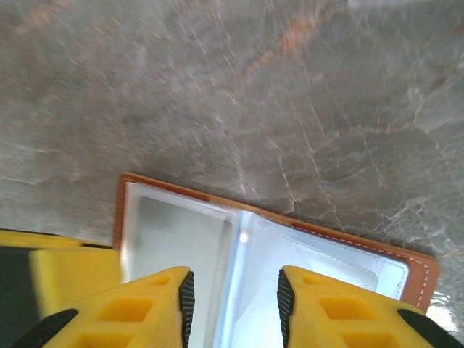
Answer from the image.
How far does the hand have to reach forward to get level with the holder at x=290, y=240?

0.031 metres or so.

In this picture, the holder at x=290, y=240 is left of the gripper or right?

The holder at x=290, y=240? right.

